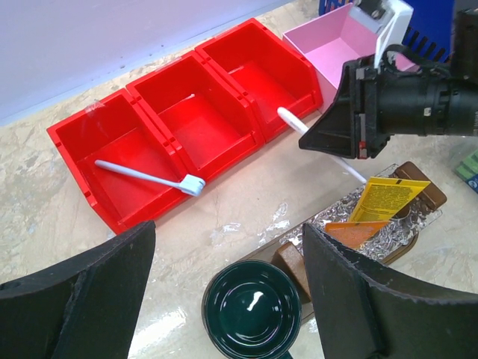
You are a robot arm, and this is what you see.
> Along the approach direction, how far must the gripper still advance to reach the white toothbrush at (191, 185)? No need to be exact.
16 centimeters
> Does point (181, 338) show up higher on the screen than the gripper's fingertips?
Nope
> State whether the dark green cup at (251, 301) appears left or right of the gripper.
Right
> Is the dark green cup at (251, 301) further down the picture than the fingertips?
Yep
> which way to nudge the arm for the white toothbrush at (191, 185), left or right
Left
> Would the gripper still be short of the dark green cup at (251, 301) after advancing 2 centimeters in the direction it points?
Yep
